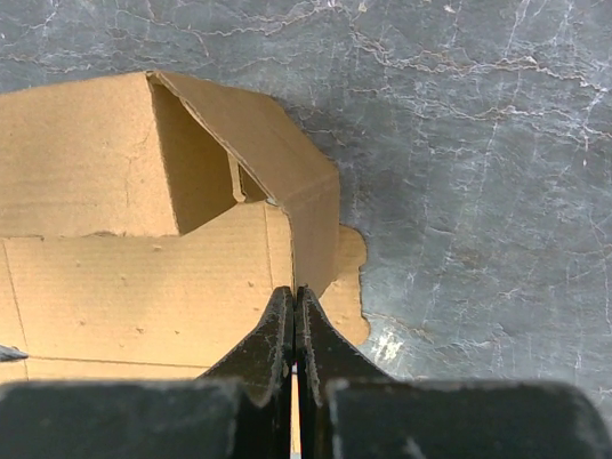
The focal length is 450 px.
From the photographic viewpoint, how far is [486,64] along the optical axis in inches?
7.24

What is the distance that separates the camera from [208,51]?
8.35 inches

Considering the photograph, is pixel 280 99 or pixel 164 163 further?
pixel 280 99

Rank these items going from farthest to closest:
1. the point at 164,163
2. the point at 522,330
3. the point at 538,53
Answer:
the point at 522,330, the point at 538,53, the point at 164,163

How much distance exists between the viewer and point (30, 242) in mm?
259

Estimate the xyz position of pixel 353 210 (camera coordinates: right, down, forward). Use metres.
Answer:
(0.022, -0.009, 0.209)

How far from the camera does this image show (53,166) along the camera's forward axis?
0.143 m

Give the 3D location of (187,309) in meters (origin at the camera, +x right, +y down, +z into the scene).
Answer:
(-0.064, 0.044, 0.240)

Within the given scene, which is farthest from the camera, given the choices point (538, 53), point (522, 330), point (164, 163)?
point (522, 330)

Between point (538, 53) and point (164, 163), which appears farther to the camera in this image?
point (538, 53)

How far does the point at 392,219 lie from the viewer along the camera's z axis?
20.5 cm

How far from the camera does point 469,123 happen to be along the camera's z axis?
0.622ft

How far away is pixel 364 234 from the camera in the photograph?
8.26 inches

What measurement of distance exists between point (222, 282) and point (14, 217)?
102 mm

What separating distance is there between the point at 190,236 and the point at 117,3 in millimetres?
119

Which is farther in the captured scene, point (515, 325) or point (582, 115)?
point (515, 325)

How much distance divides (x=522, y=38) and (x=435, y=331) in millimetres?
130

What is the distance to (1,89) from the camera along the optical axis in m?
0.246

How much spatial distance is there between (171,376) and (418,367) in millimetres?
138

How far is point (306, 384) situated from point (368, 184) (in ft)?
0.465

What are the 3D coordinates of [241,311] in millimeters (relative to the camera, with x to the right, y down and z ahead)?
(-34, 43, 232)

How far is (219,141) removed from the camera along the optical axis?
5.20 inches

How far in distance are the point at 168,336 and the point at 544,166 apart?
0.204 m
